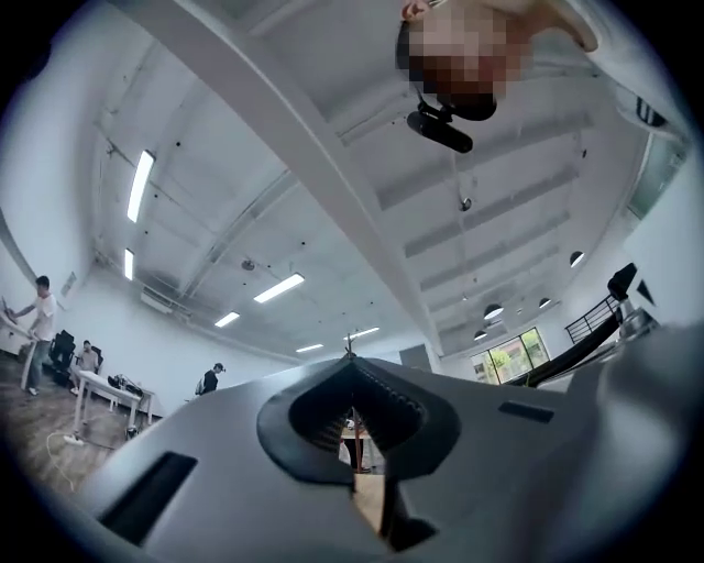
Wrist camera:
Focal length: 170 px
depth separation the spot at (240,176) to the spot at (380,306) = 3.57 m.
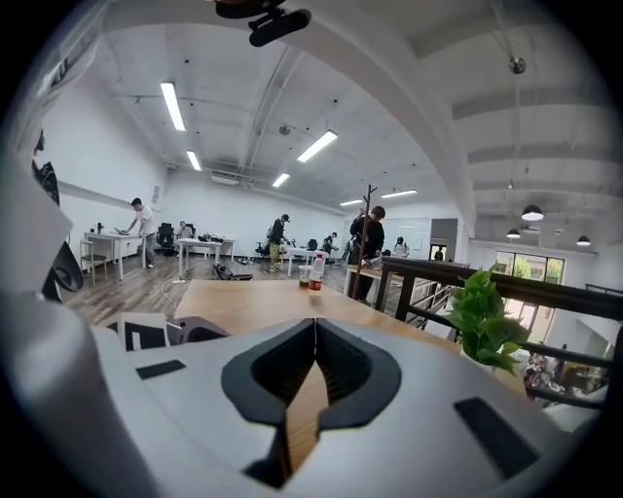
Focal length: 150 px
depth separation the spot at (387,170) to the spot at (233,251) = 0.79 m.
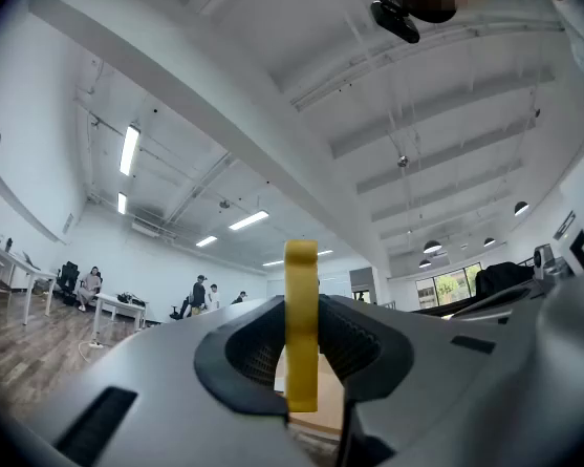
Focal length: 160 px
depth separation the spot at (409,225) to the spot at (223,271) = 1.80 m.
